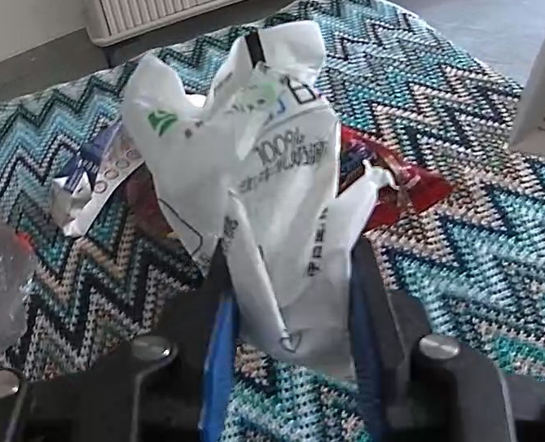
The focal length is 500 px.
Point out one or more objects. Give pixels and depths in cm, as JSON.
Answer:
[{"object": "bag", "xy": [254, 160], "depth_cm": 10.8}]

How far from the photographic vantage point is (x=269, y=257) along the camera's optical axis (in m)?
0.10

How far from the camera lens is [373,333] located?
91 millimetres

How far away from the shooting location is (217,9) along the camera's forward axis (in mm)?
1624

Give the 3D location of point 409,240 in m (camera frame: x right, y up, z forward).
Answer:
(0.085, -0.014, 0.306)

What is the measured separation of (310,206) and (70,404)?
0.203 feet

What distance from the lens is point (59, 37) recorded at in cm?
156.4

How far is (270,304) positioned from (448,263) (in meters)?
0.22

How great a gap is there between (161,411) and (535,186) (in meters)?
0.32

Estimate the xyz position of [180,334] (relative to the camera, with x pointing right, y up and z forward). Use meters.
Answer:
(-0.017, -0.022, 0.091)

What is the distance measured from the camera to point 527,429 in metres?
0.07

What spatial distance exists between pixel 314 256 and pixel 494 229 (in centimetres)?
23.5

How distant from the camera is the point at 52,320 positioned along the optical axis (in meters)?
0.30

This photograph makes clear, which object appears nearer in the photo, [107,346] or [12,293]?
[12,293]

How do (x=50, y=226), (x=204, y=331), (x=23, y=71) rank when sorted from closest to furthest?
(x=204, y=331) → (x=50, y=226) → (x=23, y=71)

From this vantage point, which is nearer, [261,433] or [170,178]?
[170,178]

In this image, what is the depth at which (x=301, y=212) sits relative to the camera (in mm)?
105

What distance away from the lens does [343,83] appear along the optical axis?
1.429 ft
